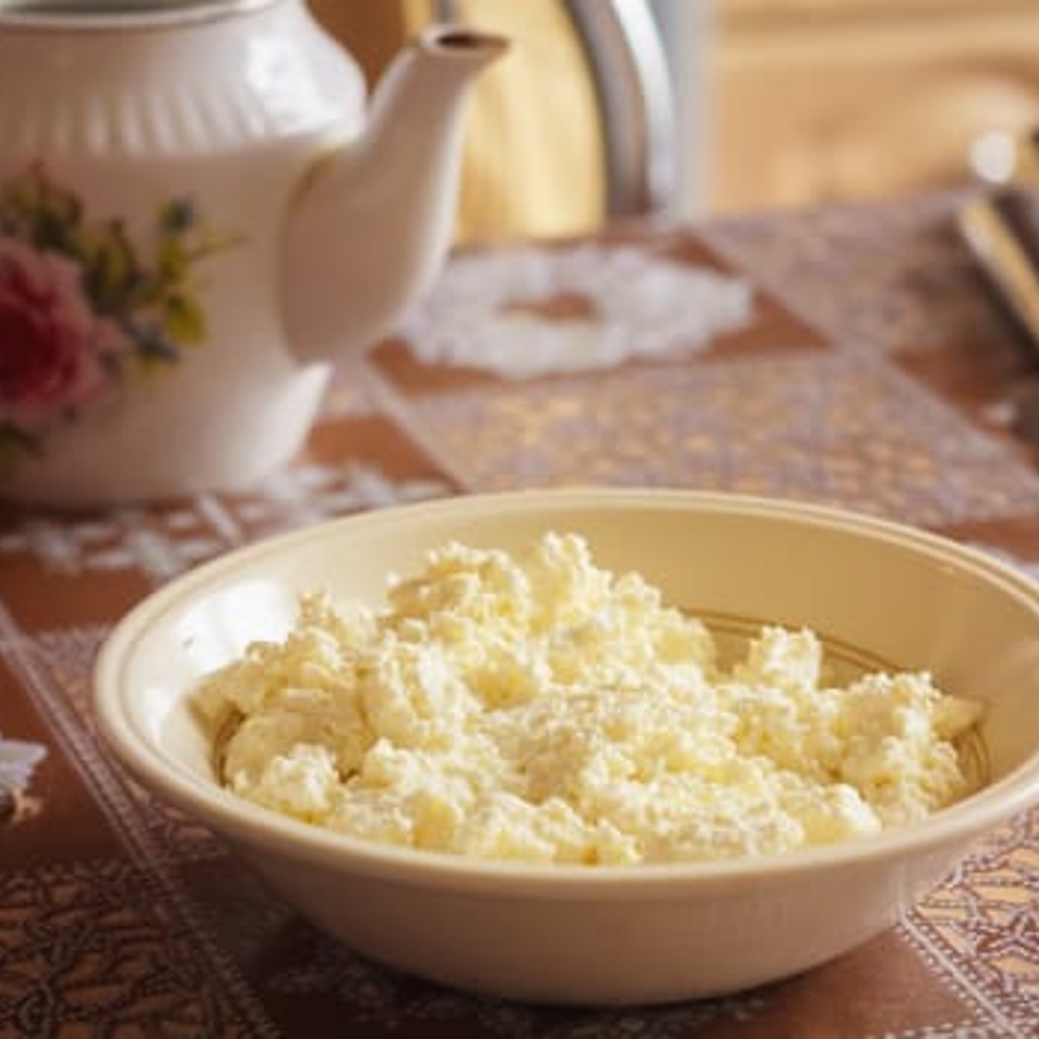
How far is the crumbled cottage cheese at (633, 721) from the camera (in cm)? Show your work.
Edges: (189, 702), (968, 702)
Physical size ≈ 14.4 cm
Size in the image = 968 - 189 = 779 px
Focal length ≈ 4130 px
Distance from the camera = focal length * physical size / size in the image = 4130 * 14.4 / 779 = 76.3 cm
